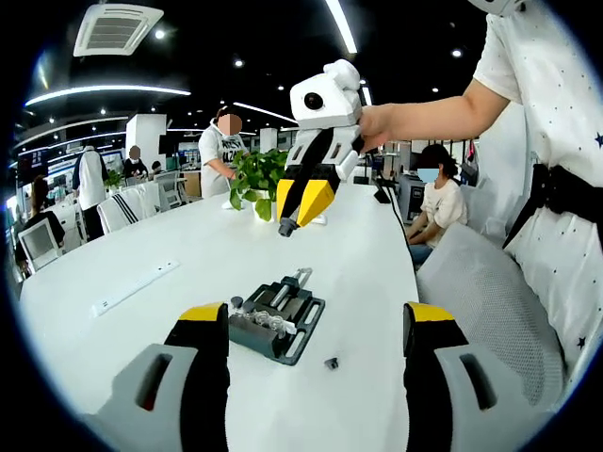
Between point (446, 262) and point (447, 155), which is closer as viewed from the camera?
point (446, 262)

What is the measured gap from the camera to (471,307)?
0.219 metres

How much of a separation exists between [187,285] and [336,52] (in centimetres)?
358.3

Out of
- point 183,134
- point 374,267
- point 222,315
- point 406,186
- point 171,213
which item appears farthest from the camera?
point 183,134

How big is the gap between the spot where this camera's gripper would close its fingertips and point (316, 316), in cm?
21.6

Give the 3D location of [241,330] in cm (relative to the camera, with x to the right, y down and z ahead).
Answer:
(-9.5, 14.9, 22.9)

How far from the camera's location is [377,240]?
0.620 m

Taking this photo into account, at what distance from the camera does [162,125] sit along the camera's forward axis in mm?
4072

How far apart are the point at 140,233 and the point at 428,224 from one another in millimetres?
1633

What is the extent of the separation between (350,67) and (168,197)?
312.8cm

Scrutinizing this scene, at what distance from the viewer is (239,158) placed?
2.323 ft

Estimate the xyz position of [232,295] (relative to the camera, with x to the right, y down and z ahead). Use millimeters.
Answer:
(-158, 148, 355)

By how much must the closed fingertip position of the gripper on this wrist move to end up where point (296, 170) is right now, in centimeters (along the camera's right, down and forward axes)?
(-2.1, -11.4, 10.2)

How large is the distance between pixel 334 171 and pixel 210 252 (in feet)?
1.544

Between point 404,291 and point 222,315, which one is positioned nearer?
point 222,315

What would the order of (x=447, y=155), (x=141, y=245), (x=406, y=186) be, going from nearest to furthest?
(x=141, y=245), (x=447, y=155), (x=406, y=186)

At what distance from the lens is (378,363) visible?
21.6cm

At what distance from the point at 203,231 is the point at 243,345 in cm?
54.2

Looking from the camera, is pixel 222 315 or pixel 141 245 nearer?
pixel 222 315

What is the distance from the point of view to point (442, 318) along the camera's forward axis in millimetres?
76

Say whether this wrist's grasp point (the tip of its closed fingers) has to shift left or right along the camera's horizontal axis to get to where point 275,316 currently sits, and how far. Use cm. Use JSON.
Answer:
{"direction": "left", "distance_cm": 5.4}

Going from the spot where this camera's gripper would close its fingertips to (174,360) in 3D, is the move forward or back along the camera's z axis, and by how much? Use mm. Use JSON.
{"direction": "back", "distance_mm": 68}

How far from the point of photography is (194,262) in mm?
459

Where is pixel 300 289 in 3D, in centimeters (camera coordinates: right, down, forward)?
(-2.2, 12.7, 35.2)

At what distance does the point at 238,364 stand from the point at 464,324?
34.3cm

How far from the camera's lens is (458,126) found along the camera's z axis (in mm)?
226

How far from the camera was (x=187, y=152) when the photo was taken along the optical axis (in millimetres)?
5200
